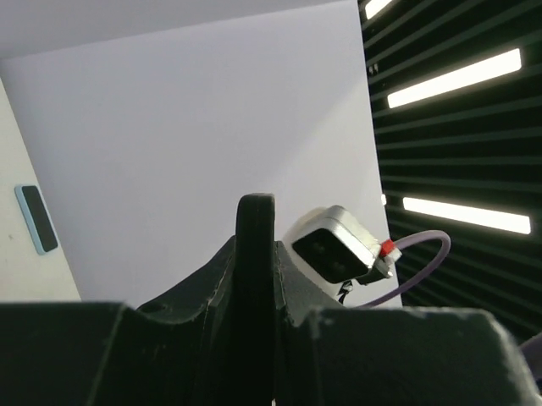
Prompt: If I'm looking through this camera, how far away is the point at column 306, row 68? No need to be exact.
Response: It's roughly 95 cm from the lens.

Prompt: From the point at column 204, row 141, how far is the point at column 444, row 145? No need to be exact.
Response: Approximately 205 cm.

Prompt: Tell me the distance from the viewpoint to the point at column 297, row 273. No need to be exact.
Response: It's about 10 cm away.

